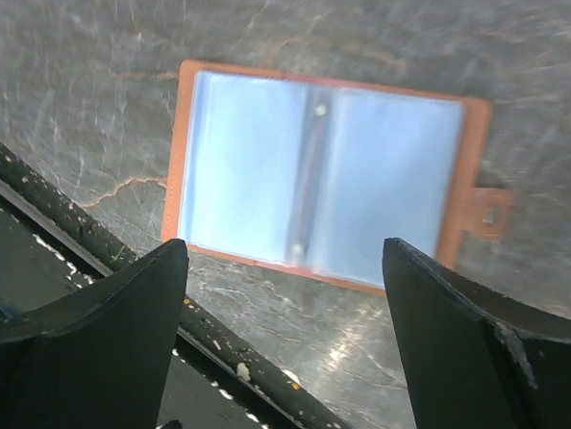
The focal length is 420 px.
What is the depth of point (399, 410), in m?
0.226
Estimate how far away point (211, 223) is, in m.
0.230
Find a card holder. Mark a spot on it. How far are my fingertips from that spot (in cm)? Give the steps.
Where the fingertips would meet: pixel (285, 247), depth ≈ 14.9 cm
Card holder: pixel (322, 164), depth ≈ 21.0 cm
Ahead = object depth - fingertip depth = 21.0 - 14.9 = 6.1 cm
Right of the fingertips ≈ 1.8 cm
Down from the fingertips ≈ -3.5 cm
Distance = √(ahead² + right² + down²) = √(6.1² + 1.8² + (-3.5)²) = 7.3 cm
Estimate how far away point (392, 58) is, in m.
0.202
